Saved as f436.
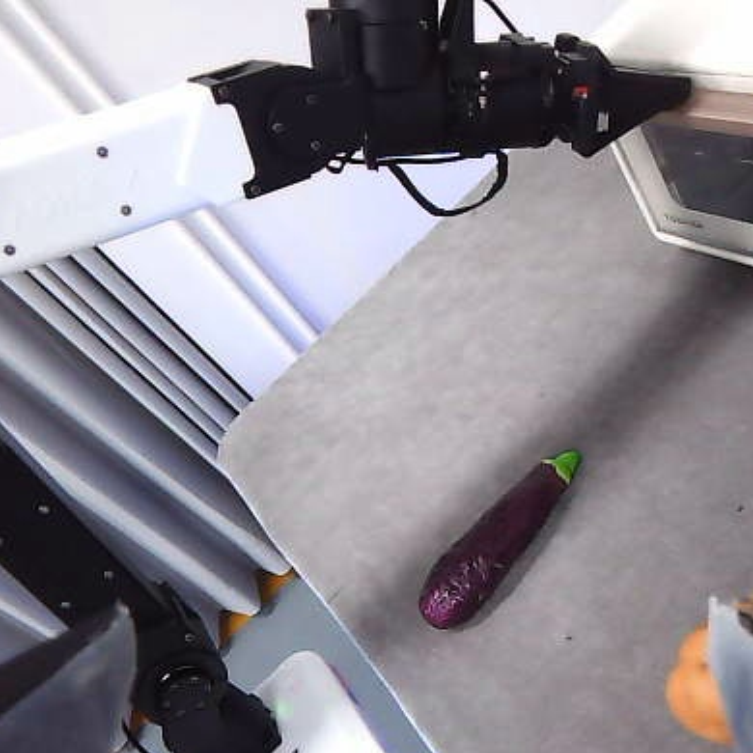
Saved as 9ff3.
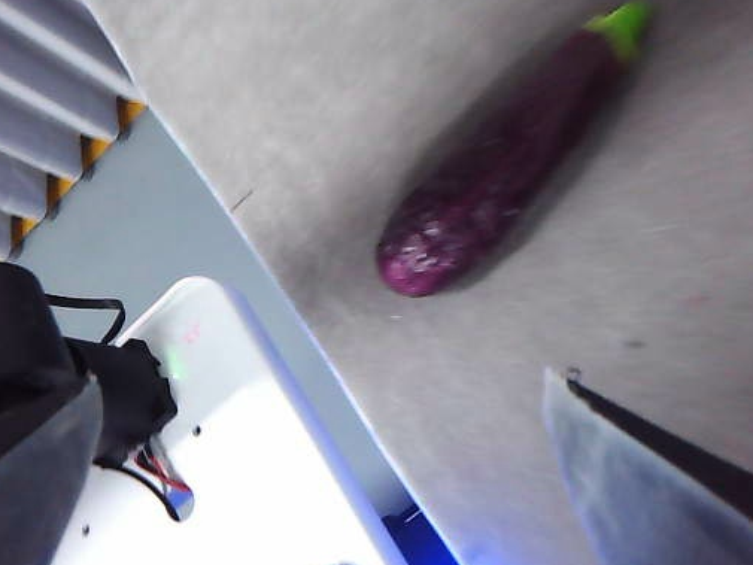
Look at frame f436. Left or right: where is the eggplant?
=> Right
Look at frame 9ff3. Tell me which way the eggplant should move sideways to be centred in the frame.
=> Left
